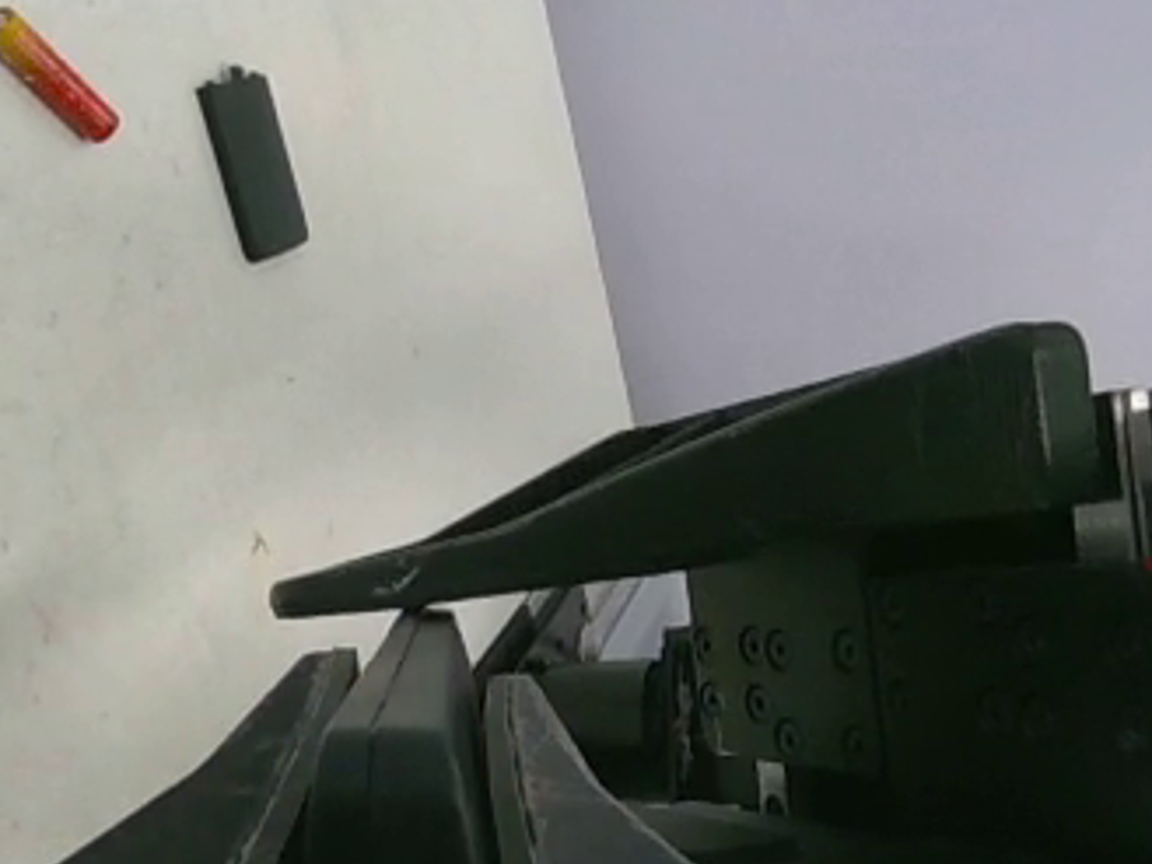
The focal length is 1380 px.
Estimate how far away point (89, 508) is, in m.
0.357
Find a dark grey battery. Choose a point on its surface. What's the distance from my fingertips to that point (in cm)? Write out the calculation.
Where the fingertips would meet: at (419, 695), depth ≈ 14.9 cm
Dark grey battery: at (236, 103), depth ≈ 43.1 cm
Forward = object depth - fingertip depth = 43.1 - 14.9 = 28.2 cm
Right of the fingertips ≈ -6.7 cm
Down from the fingertips ≈ -15.3 cm
Straight-line distance = sqrt(forward^2 + right^2 + down^2) = sqrt(28.2^2 + (-6.7)^2 + (-15.3)^2) = 32.8 cm
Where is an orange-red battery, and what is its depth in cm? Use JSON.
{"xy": [8, 33], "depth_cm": 33.6}
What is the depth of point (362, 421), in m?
0.501
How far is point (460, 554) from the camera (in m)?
0.201
